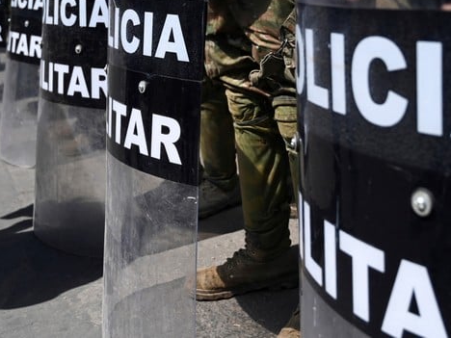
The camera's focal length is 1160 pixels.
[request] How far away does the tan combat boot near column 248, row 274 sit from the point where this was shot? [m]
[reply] about 3.39 m
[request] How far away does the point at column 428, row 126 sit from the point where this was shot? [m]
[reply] about 2.06 m
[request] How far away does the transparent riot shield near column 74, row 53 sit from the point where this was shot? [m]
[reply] about 3.67 m
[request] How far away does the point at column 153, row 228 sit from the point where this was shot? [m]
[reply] about 2.81 m
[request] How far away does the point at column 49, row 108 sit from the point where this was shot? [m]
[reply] about 3.80 m
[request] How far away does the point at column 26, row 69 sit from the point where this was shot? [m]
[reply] about 4.35 m
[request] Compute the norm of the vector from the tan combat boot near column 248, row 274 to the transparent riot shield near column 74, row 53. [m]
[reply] about 0.90 m
